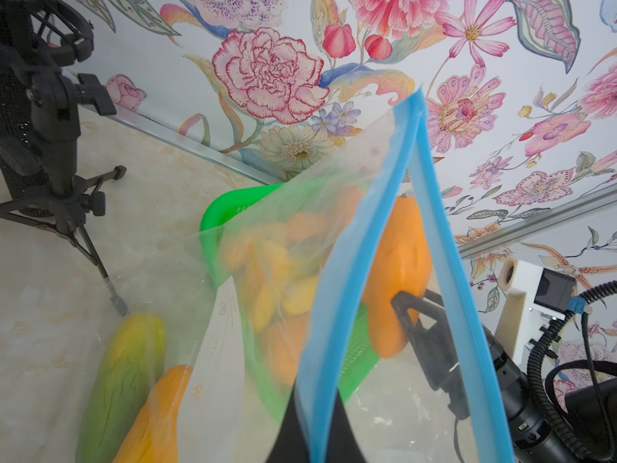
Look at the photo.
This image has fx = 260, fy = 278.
* **pixel (x=487, y=71) camera distance:** 36.2 cm
* **pixel (x=504, y=225) depth estimate:** 72.6 cm
* **pixel (x=39, y=240) observed depth:** 27.1 cm
* **sensor-to-pixel (x=62, y=102) distance:** 15.1 cm
* **depth of pixel (x=566, y=58):** 34.8 cm
* **pixel (x=245, y=41) camera depth:** 32.3 cm
* **pixel (x=191, y=70) distance from lens:** 35.2 cm
